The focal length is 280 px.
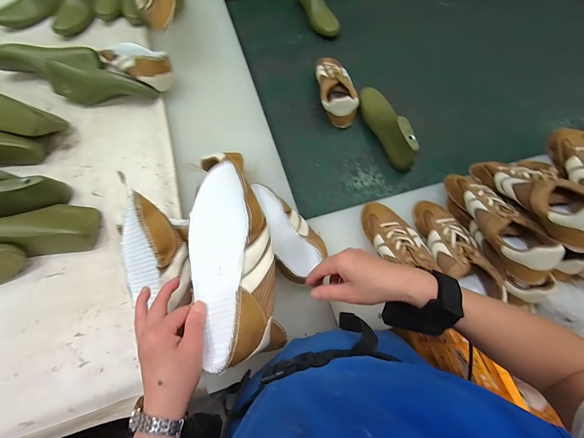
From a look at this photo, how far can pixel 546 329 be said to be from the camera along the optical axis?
27.8 cm

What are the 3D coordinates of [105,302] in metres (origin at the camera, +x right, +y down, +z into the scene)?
(-0.349, 0.157, 0.524)

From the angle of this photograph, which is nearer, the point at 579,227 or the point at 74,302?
the point at 579,227

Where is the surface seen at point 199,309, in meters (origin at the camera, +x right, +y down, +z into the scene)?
(-0.106, 0.105, 0.322)

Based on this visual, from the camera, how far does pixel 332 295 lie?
1.113 ft

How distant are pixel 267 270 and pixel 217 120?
483mm

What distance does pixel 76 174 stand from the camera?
0.623 metres

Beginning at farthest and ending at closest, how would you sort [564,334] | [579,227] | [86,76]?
[86,76], [579,227], [564,334]

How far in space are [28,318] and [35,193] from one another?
0.772 ft

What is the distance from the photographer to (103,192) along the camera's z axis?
0.604 m

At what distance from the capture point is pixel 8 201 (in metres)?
0.531

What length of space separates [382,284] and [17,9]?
1208mm

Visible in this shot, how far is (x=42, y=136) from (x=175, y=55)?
37.9 centimetres

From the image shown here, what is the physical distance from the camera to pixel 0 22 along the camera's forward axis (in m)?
0.784

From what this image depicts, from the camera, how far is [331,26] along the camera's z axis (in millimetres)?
863

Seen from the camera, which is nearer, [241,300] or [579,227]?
[241,300]

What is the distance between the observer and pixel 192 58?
761mm

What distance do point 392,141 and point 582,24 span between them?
0.628 metres

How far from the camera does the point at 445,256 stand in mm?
495

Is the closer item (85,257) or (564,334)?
(564,334)

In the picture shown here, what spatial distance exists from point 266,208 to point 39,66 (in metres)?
0.647

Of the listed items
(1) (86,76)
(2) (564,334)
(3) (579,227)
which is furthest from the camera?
(1) (86,76)

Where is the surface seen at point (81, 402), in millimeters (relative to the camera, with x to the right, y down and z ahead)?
(-346, 301, 459)
